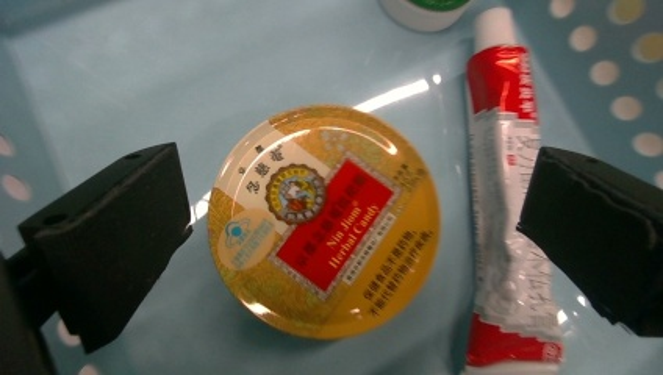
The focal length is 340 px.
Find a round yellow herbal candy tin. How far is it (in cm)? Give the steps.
Position in the image: (322, 224)
Opposite edges: (242, 140), (406, 304)
Size in the image = sqrt((406 - 242)**2 + (304 - 140)**2) = 232 px
Physical size ~ 6.9 cm
Distance from the camera = focal length * physical size / size in the image = 340 * 6.9 / 232 = 10.1 cm
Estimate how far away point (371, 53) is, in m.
0.138
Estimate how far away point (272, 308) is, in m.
0.097
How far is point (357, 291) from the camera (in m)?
0.100
